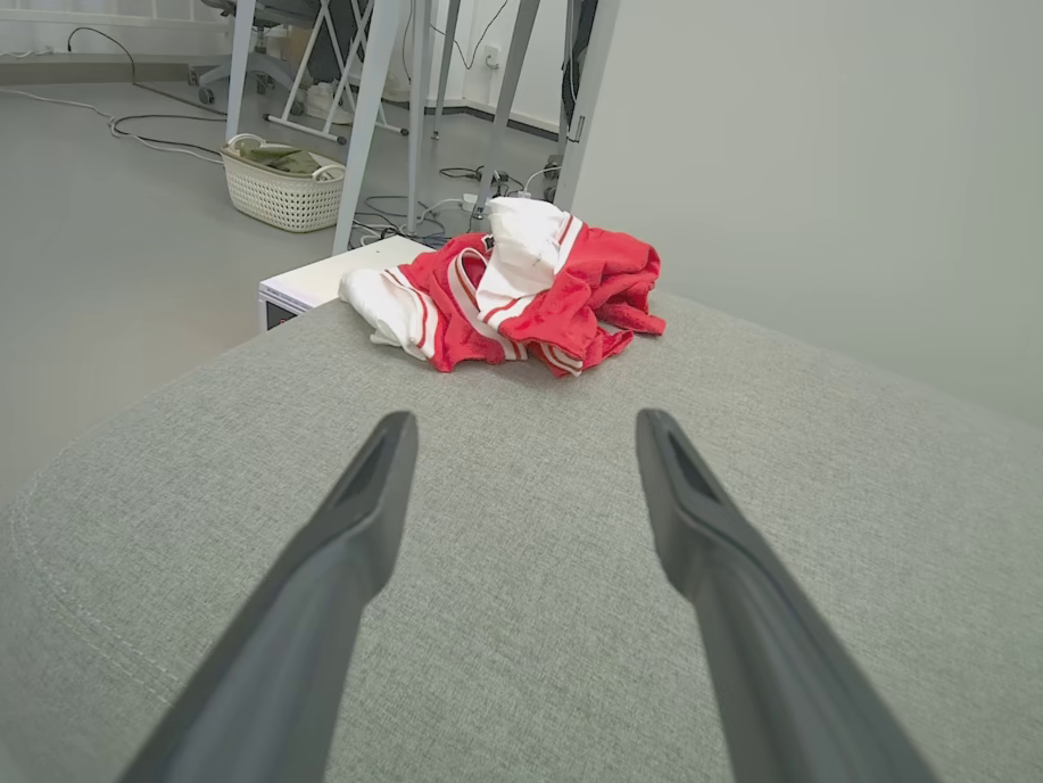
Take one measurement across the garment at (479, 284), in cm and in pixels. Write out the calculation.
True span ≈ 23.4 cm
Edges: (341, 280), (650, 290)
Span in the image = √((650 - 341)² + (290 - 280)²) = 309 px
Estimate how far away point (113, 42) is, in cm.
234.6
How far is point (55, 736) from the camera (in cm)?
21.4
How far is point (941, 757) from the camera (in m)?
0.202
